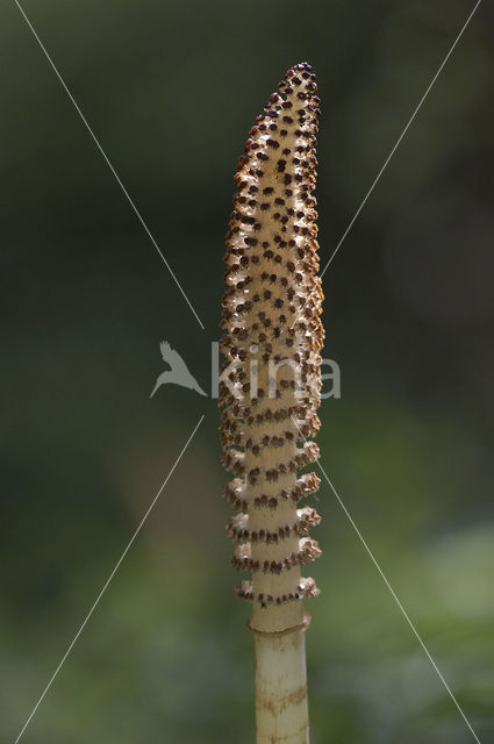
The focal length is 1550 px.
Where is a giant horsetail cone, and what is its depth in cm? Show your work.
Location: (276, 356)
Edges: (266, 630), (294, 68)
Span in pixels = sqrt((294 - 266)^2 + (630 - 68)^2) = 563 px
Actual span: about 6.9 cm
Depth = focal length * actual span / span in pixels = 1550 * 6.9 / 563 = 19.0 cm
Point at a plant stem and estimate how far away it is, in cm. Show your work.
Location: (281, 688)
Edges: (280, 634), (283, 743)
Span in pixels = sqrt((283 - 280)^2 + (743 - 634)^2) = 109 px
Actual span: about 1.4 cm
Depth = focal length * actual span / span in pixels = 1550 * 1.4 / 109 = 19.9 cm
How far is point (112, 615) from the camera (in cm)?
27.1
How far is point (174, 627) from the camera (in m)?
0.27
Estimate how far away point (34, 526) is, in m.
0.29
